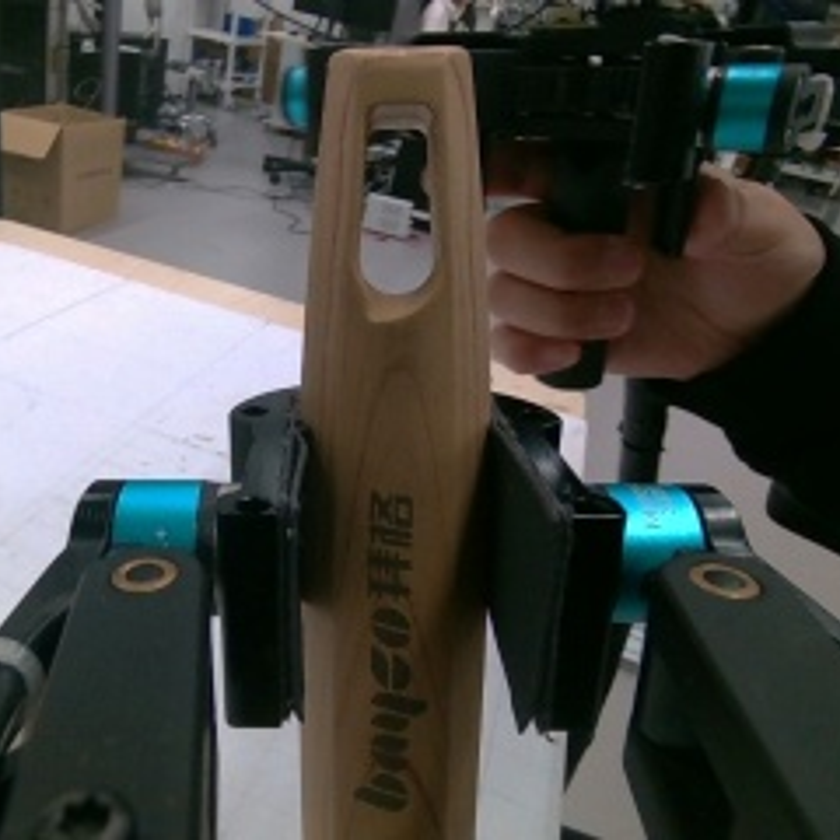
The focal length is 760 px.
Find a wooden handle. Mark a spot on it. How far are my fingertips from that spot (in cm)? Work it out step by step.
Where the fingertips would meet: at (379, 469), depth ≈ 11.4 cm
Wooden handle: at (393, 393), depth ≈ 7.6 cm
Ahead = object depth - fingertip depth = 7.6 - 11.4 = -3.8 cm
Right of the fingertips ≈ -0.2 cm
Down from the fingertips ≈ -1.0 cm
Distance = √(ahead² + right² + down²) = √((-3.8)² + (-0.2)² + (-1.0)²) = 3.9 cm
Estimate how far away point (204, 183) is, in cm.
349.4
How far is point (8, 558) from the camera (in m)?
0.32
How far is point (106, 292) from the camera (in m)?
0.59
